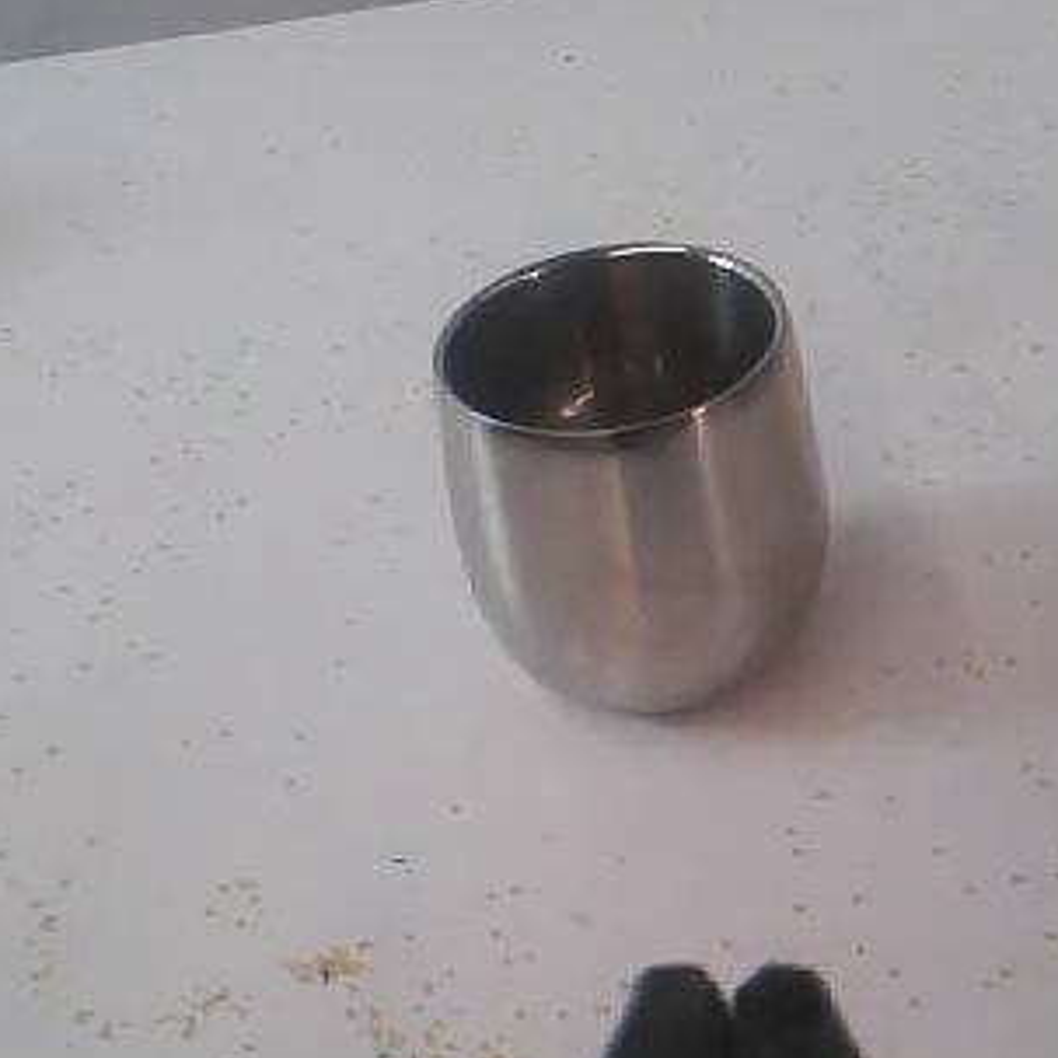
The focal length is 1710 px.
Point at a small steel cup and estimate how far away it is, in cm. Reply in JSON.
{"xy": [633, 483], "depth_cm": 30.6}
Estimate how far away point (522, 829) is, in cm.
33.4
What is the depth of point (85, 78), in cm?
65.7
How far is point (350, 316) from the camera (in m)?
0.49
